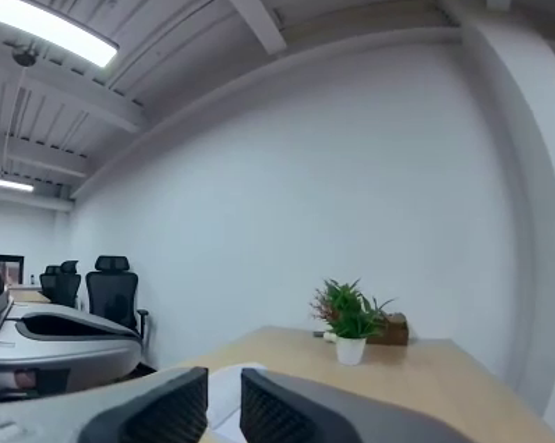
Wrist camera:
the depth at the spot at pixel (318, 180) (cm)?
About 130.5 cm.
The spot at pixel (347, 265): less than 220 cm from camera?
yes
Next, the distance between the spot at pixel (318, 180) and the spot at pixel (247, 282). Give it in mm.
776 mm
